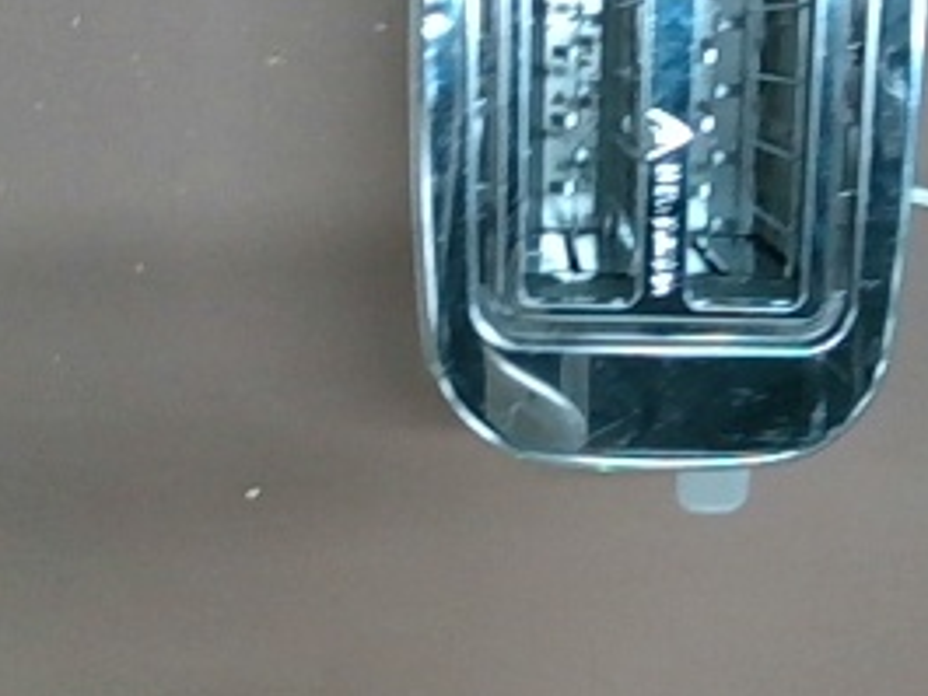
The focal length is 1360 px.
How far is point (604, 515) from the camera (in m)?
0.625
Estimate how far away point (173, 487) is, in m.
0.618
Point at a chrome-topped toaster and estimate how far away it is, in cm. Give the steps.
Pixel: (674, 64)
Opposite edges: (414, 61), (922, 61)
Size in the image = 922 - 414 = 508 px
Physical size: about 15.5 cm
Distance = focal length * physical size / size in the image = 1360 * 15.5 / 508 = 41.5 cm
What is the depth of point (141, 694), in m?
0.637
